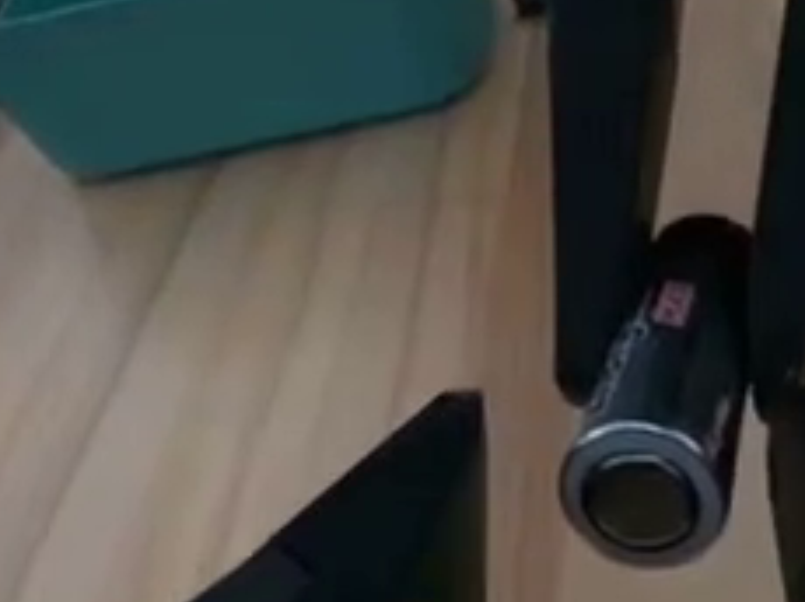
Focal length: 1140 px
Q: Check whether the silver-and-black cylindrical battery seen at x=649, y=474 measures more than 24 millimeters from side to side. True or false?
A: False.
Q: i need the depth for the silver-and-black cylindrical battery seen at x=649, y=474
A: About 90 millimeters.
